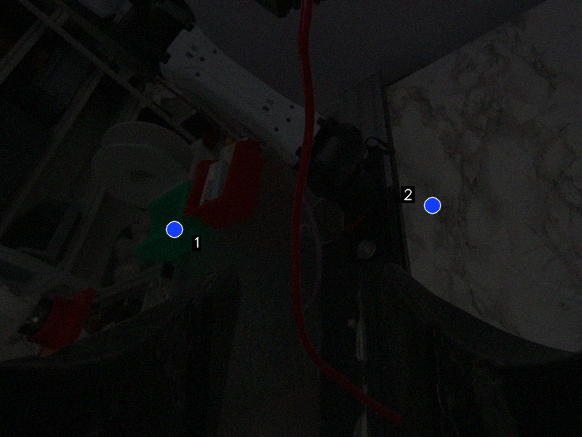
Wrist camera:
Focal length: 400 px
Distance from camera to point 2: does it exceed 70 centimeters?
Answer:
no
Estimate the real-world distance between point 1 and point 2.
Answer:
47.9 centimeters
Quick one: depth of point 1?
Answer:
76.0 centimeters
